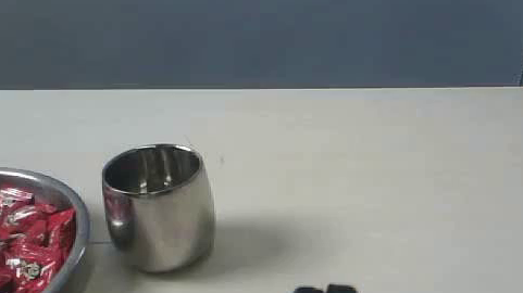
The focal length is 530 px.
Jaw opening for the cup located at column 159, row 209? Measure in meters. 0.072 meters
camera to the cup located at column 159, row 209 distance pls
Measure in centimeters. 34.5 centimeters
